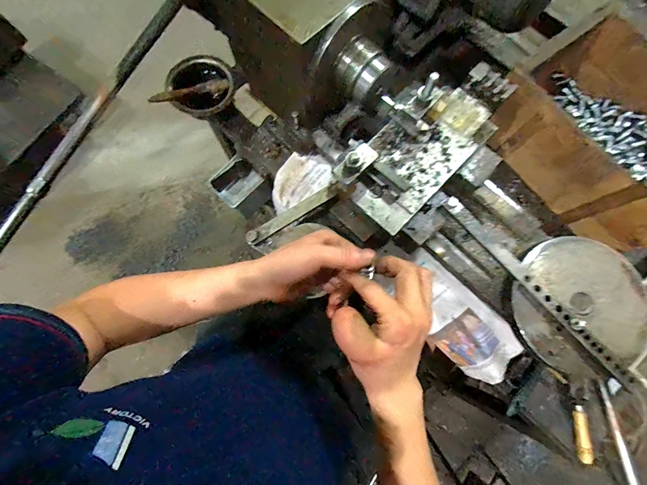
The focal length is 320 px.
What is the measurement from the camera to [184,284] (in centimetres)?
32.8

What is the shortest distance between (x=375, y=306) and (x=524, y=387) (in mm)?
434

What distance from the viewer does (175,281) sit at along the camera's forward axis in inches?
12.98

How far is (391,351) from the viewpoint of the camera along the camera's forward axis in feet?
0.859

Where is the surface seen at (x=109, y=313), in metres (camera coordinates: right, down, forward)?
(-0.212, 0.071, 0.313)

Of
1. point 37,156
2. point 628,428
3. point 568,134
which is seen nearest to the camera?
point 37,156

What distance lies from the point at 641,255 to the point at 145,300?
835 mm

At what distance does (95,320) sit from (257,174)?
446mm

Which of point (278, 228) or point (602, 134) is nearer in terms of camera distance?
point (278, 228)

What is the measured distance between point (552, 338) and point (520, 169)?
32.7 cm

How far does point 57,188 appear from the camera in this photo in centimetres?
142.1

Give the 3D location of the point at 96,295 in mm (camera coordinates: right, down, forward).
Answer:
(-232, 55, 324)

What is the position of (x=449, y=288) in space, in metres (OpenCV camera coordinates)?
(0.219, 0.080, 0.548)

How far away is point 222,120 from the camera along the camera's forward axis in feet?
2.097

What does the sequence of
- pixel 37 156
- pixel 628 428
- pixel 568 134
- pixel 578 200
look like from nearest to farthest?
pixel 37 156, pixel 568 134, pixel 578 200, pixel 628 428

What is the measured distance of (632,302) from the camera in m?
0.436

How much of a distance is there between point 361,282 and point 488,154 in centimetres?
34.1

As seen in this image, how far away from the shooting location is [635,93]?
0.589m

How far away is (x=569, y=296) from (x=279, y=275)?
1.365 feet

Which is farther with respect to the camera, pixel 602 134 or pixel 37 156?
pixel 602 134

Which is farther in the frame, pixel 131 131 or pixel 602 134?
pixel 131 131

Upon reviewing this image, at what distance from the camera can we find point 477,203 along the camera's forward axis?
51.1 cm

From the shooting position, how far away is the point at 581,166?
50.9 centimetres
